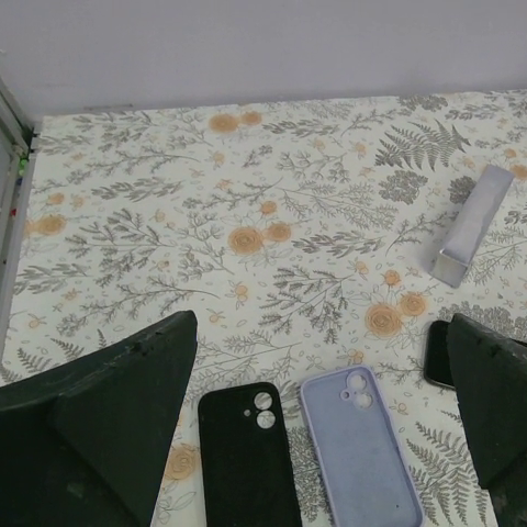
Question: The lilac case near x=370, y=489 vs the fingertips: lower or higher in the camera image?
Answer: The lilac case near x=370, y=489 is lower in the camera image.

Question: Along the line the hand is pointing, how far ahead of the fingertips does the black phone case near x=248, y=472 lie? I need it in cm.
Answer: The gripper's remaining advance to be level with the black phone case near x=248, y=472 is 2.1 centimeters.

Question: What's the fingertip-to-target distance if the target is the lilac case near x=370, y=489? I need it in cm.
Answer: The Euclidean distance from the gripper fingertips to the lilac case near x=370, y=489 is 29.0 centimeters.

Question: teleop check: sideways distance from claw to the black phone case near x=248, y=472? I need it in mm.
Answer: The off-center distance of the black phone case near x=248, y=472 from the gripper centerline is 64 millimeters to the left.

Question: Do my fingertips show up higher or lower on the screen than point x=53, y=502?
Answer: In the image, the fingertips appear higher than point x=53, y=502.

